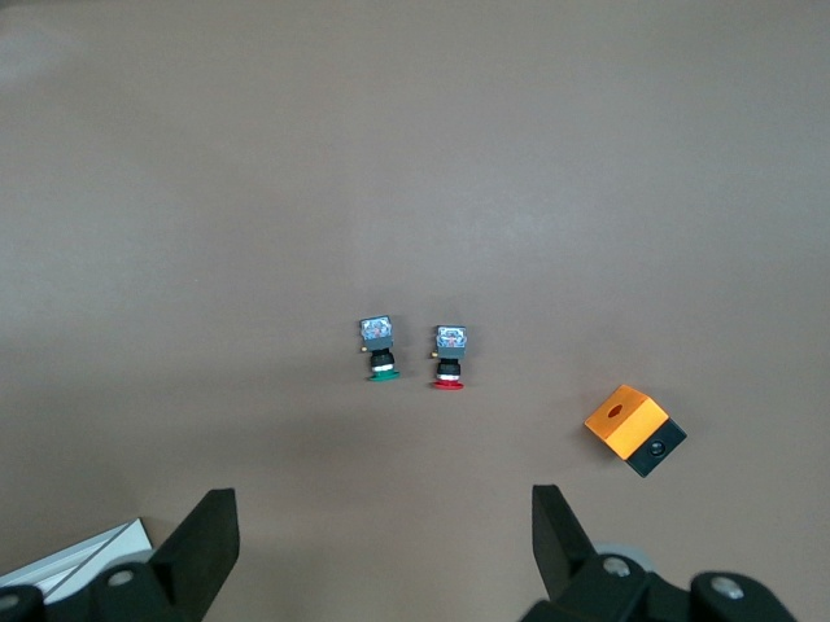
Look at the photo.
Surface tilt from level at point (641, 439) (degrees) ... 0
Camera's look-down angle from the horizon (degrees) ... 86
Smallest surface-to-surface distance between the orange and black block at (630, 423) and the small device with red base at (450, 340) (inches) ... 6.3
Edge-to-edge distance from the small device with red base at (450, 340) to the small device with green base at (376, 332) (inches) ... 1.7
